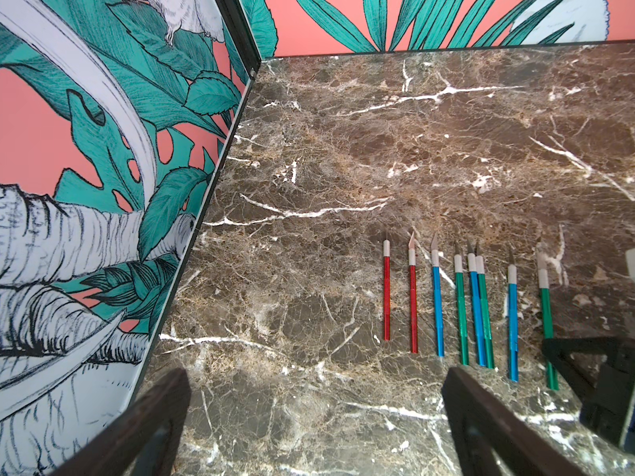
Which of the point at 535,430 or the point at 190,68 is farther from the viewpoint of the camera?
the point at 190,68

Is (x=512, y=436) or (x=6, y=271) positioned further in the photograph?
(x=6, y=271)

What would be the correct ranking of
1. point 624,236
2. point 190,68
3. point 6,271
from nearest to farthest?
point 6,271 → point 624,236 → point 190,68

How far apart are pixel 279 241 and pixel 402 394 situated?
0.232 meters

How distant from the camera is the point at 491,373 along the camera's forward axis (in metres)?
0.285

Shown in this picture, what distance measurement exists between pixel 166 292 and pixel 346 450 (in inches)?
13.51

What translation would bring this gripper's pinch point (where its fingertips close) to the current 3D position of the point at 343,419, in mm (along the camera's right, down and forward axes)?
(29, 136, 199)

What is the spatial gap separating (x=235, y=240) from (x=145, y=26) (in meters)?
0.291

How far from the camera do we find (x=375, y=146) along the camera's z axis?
414 millimetres

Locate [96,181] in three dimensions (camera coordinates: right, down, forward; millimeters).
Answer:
(-260, -63, 309)

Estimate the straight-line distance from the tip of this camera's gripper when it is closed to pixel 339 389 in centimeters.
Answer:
23.8

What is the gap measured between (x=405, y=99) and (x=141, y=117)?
0.396 meters

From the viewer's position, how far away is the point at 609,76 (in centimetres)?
37.9

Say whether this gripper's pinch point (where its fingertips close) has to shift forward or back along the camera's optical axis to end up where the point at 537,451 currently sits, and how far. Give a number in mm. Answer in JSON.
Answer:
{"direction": "back", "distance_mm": 34}

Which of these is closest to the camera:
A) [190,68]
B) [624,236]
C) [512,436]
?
[512,436]

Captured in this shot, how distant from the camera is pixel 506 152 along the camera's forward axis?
369mm

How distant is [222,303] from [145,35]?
352 mm

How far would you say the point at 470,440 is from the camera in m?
0.084

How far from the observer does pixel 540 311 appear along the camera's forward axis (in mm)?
296

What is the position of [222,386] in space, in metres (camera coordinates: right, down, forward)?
(-0.117, 0.170, 0.330)

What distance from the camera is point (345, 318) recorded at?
33.2 centimetres

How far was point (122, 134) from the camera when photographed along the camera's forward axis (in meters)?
0.333

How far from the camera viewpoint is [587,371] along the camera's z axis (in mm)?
271

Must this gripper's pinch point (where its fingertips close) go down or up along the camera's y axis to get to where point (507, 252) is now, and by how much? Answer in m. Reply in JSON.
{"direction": "up", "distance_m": 0.033}

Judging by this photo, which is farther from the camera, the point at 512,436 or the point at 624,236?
the point at 624,236

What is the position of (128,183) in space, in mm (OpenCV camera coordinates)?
(-251, -68, 348)

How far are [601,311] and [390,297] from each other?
8.38 inches
